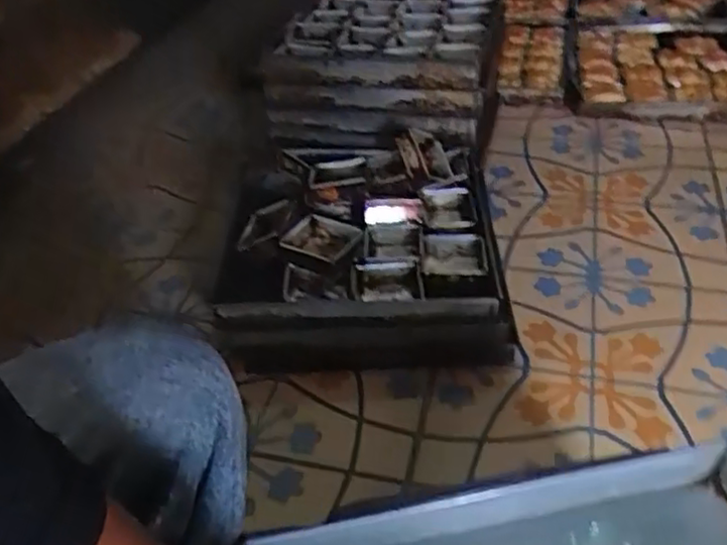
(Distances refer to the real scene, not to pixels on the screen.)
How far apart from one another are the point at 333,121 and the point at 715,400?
0.909m

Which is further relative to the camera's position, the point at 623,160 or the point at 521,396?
the point at 623,160

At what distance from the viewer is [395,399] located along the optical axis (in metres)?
1.129

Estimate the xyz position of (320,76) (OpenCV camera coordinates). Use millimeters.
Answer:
(-90, -408, 1426)

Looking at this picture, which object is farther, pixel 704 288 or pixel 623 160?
pixel 623 160

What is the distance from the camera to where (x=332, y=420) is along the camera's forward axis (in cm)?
110.6

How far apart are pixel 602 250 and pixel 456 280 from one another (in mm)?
399

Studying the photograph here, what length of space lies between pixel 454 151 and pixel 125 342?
1.034m

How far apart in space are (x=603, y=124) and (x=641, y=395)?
80.3 centimetres

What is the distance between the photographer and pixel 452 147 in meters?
1.406

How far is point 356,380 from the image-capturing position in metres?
1.151

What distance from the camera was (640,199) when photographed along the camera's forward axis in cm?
145.8

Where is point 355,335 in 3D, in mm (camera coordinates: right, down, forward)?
(-13, 101, 1100)

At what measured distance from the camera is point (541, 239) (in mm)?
1387

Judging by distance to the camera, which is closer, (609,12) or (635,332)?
(635,332)

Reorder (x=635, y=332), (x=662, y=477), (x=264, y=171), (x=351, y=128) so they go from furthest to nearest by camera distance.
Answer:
(x=351, y=128), (x=264, y=171), (x=635, y=332), (x=662, y=477)

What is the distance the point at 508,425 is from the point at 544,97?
3.300 ft

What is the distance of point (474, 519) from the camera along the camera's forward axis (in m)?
0.619

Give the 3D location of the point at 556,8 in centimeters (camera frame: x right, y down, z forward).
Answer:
(61.4, -84.2, 218.5)

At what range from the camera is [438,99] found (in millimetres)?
1366

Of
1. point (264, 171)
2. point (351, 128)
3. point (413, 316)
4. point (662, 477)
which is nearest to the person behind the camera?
point (662, 477)

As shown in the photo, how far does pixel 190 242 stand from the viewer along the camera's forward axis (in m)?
1.544

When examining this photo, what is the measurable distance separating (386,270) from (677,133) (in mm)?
909
